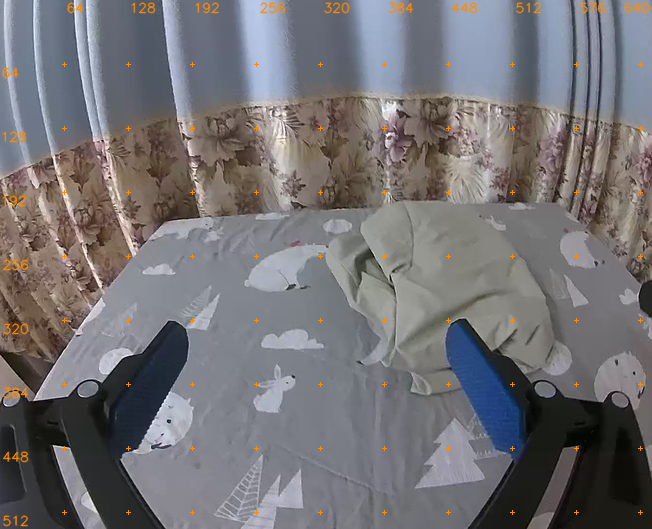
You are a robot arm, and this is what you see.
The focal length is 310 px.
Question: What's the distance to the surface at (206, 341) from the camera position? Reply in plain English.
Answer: About 15.9 inches from the camera.

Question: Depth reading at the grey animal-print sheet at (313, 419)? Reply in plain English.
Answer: 12.1 inches.

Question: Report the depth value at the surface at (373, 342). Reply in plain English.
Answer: About 15.4 inches.

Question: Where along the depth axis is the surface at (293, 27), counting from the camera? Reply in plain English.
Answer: Roughly 19.3 inches.

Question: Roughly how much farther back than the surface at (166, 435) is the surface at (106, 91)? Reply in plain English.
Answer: It's 7.6 inches farther away.

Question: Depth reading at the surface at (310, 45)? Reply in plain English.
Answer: Close to 20.9 inches.

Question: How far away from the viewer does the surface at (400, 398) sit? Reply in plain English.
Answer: 12.6 inches or so.

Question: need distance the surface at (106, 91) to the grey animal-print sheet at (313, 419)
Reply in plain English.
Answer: ~28.4 inches

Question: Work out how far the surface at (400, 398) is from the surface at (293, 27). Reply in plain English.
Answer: roughly 25.6 inches

